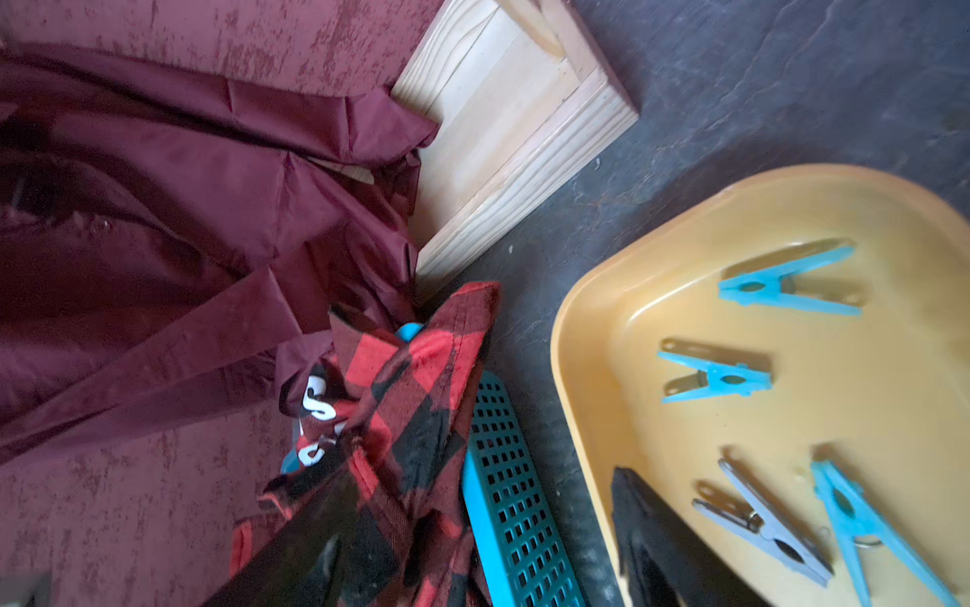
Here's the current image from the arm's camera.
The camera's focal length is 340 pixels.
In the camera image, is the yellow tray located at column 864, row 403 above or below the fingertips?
above
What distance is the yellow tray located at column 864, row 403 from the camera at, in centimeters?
15.9
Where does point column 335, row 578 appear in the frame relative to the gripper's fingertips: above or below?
below
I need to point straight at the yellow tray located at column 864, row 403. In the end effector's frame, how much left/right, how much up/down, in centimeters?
right 18.0, down 2.5
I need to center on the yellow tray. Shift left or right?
right
